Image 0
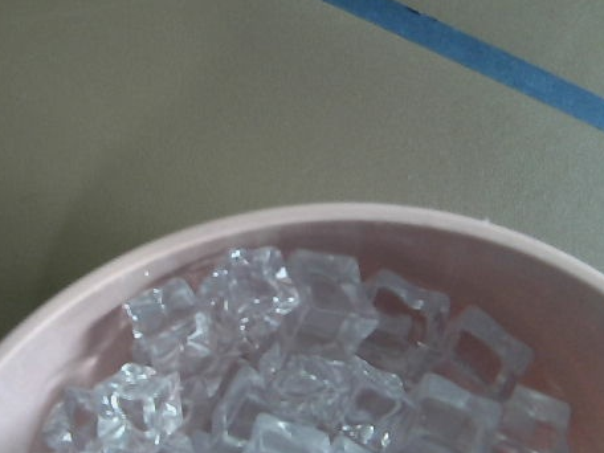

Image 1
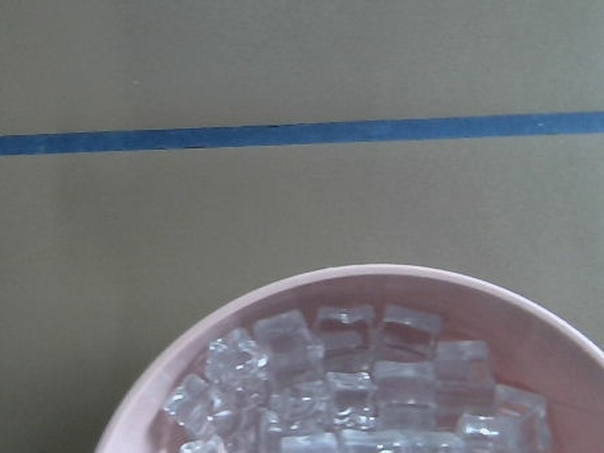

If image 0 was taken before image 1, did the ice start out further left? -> no
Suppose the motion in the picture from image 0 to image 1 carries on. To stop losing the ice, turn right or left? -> left
